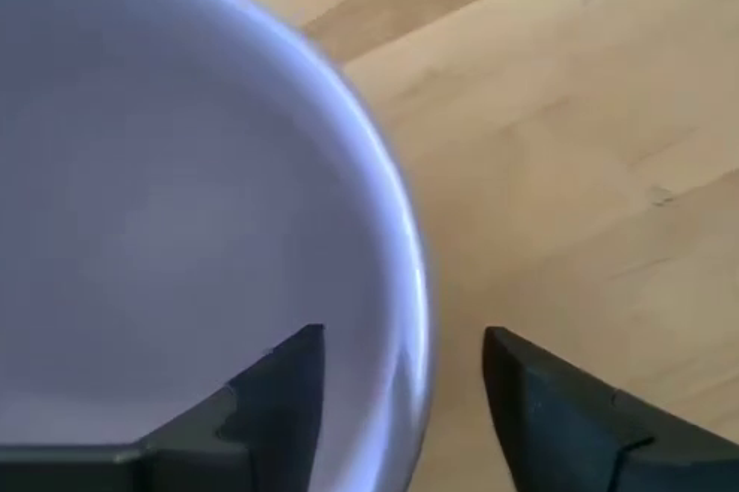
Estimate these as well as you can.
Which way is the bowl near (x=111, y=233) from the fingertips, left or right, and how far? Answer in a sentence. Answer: The left-right offset of the bowl near (x=111, y=233) with respect to the end effector is 8.5 centimetres left.
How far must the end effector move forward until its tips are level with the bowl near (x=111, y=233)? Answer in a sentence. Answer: Along the tool axis, the bowl near (x=111, y=233) sits beyond the tool tip by 3.9 centimetres.
